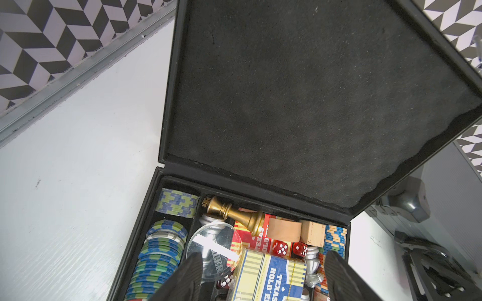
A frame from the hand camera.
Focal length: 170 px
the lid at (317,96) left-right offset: 3 in to the right
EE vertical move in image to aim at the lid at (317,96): up
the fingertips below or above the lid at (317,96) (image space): below
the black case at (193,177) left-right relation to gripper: left
